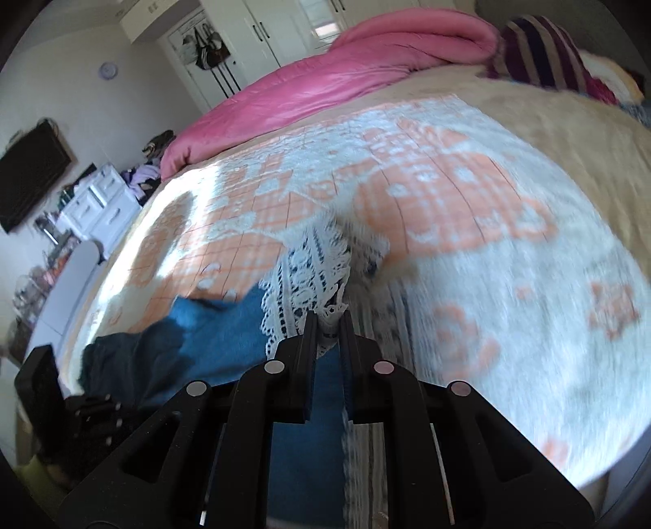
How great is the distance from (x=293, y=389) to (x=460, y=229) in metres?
0.211

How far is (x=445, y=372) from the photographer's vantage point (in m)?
0.142

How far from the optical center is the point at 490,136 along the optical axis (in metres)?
0.285

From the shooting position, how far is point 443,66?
0.732 metres

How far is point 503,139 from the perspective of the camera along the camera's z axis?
0.896ft

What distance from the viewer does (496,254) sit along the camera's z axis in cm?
18.0

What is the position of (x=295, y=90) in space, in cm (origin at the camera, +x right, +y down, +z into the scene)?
(-9.5, -55.0, 67.2)

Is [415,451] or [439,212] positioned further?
[439,212]

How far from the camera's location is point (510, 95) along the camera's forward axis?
15.28 inches

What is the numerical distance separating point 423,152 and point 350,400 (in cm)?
34.8

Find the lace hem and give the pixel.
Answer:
[313, 265]

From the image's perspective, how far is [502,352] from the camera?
0.130m

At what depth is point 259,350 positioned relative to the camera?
20.5cm

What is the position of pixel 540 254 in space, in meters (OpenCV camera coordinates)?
(0.188, -0.005, 0.160)

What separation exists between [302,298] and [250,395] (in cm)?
9.2

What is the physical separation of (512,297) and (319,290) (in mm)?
147

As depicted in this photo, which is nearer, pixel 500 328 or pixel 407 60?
pixel 500 328

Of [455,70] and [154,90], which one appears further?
[154,90]

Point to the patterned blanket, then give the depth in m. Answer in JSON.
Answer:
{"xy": [468, 195], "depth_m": 0.235}
